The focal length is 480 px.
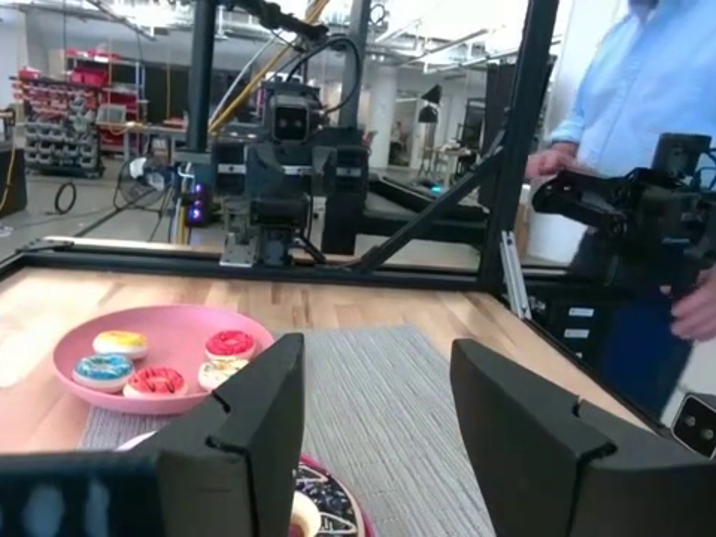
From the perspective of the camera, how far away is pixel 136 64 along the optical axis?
3.714 metres

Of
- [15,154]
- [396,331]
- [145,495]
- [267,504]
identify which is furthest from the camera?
[15,154]

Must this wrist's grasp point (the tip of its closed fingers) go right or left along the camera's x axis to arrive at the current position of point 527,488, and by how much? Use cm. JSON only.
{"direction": "right", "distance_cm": 2.0}

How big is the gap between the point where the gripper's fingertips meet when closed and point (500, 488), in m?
0.036

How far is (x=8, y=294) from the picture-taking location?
1.460ft

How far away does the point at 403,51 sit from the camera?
11.754 feet

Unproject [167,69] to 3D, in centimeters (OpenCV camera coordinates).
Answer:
(-149.7, -156.5, 373.8)

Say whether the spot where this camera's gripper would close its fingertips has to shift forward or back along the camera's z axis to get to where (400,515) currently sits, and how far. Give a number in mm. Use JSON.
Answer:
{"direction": "forward", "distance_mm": 167}

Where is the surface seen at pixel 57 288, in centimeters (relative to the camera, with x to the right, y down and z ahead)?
(-30.2, 2.0, 47.1)

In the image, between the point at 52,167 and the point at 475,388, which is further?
the point at 52,167

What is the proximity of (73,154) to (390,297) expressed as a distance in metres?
4.111

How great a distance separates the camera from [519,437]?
0.077m

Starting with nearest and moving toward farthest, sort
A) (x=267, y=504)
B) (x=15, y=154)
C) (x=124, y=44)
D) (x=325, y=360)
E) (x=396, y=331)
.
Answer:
(x=267, y=504) < (x=325, y=360) < (x=396, y=331) < (x=15, y=154) < (x=124, y=44)

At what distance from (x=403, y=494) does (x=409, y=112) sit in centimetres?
354.6

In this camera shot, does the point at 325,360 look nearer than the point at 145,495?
No

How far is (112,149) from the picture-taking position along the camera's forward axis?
13.034ft

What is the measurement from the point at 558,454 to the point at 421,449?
28.0cm

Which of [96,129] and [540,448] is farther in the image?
[96,129]

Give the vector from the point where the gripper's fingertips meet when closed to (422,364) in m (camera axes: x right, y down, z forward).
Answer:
(0.051, 0.066, 0.322)

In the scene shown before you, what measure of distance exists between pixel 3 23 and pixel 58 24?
0.424m

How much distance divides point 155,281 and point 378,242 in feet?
1.160

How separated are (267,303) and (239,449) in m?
0.464

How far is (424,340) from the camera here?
47.0 cm

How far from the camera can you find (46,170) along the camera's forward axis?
379.8 cm

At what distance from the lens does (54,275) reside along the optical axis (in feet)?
1.634

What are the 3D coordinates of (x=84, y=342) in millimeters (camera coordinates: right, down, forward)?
(-216, 58, 371)

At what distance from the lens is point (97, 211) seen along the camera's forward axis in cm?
327.5
